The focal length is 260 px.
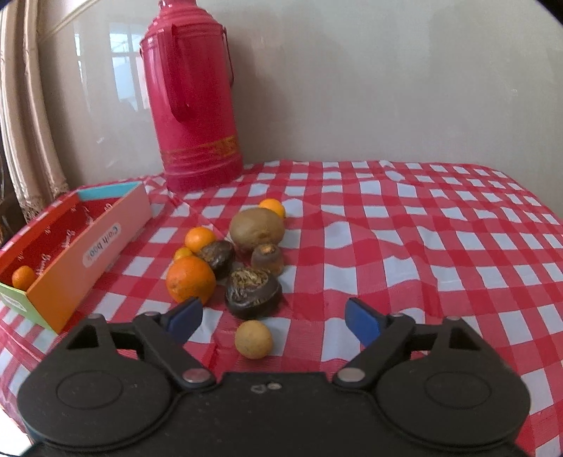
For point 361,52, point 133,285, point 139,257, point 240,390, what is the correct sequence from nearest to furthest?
point 240,390 → point 133,285 → point 139,257 → point 361,52

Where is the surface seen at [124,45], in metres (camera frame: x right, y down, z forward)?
(-0.369, -0.474, 0.429)

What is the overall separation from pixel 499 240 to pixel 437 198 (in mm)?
124

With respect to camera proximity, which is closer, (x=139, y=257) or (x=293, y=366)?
(x=293, y=366)

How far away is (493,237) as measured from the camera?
245 millimetres

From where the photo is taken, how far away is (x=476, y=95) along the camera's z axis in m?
0.37

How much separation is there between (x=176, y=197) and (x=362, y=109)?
1.289ft

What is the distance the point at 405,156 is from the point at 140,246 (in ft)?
1.71

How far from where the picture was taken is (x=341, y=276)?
0.763 ft

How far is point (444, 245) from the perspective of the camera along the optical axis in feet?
0.82

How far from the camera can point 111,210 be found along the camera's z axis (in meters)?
0.28

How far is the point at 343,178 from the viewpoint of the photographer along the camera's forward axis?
16.55 inches

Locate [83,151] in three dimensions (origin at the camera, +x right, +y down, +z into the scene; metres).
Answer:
(-0.580, -0.266, 0.606)

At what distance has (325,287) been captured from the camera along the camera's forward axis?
222 mm

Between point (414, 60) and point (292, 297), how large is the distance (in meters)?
0.51

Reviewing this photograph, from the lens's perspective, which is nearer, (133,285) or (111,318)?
(111,318)

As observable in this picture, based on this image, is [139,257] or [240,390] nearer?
[240,390]

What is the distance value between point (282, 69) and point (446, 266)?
0.45 m

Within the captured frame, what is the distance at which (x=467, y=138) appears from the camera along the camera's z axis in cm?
43.2

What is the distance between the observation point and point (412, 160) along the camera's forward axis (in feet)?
1.61

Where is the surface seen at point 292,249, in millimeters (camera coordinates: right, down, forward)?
(19, 11, 275)

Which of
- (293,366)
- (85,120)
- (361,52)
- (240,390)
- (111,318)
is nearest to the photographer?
(240,390)

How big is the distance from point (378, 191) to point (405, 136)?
0.703ft
